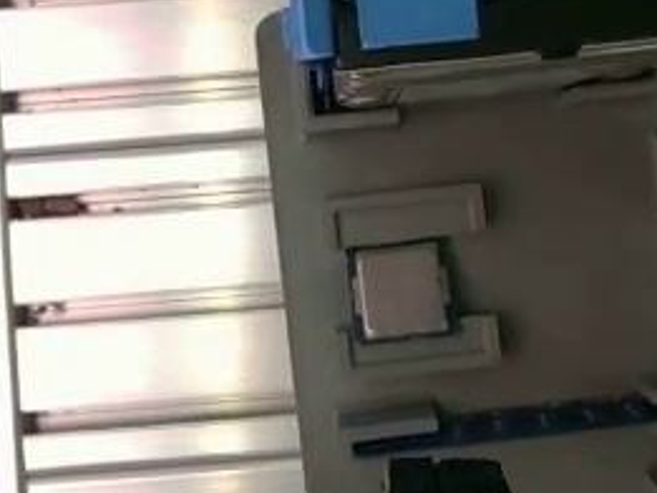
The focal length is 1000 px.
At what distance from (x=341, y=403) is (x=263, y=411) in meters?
0.032

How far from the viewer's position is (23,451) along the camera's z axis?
38.8 centimetres

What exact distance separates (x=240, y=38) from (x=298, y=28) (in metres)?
0.165

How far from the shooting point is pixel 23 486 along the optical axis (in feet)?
1.277

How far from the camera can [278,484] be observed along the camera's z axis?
15.20 inches

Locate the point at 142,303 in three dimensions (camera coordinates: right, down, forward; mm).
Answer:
(-69, 20, 382)

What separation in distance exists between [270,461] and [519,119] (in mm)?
157

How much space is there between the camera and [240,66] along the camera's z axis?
14.68 inches

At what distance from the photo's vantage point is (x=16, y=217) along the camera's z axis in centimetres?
38.3

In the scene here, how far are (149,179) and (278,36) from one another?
0.238 ft

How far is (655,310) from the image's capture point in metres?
0.368

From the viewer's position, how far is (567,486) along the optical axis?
374 mm

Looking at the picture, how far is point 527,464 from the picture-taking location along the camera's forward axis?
37.4 cm

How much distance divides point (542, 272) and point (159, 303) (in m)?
0.143

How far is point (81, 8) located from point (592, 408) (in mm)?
239

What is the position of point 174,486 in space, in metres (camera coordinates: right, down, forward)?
(-0.057, 0.088, 0.388)

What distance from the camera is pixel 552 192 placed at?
1.196 feet

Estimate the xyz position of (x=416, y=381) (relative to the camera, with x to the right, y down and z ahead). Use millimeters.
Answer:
(32, 48, 371)
